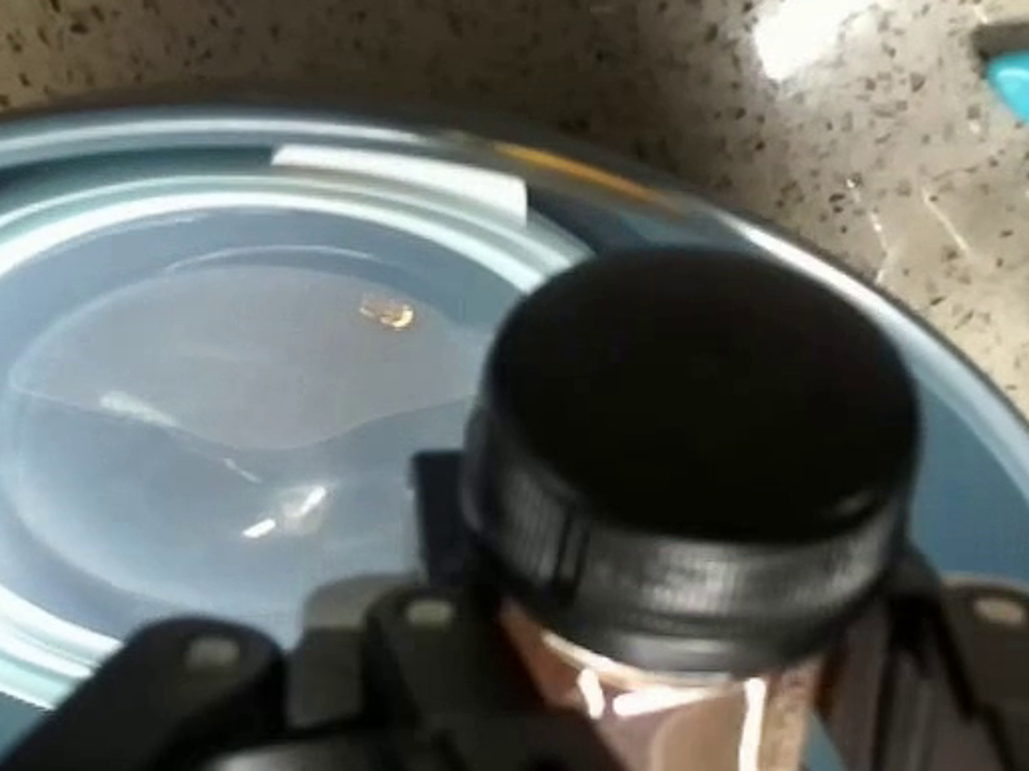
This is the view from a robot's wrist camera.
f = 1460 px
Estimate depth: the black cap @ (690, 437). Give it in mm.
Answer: 132
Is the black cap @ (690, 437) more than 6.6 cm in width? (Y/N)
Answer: N
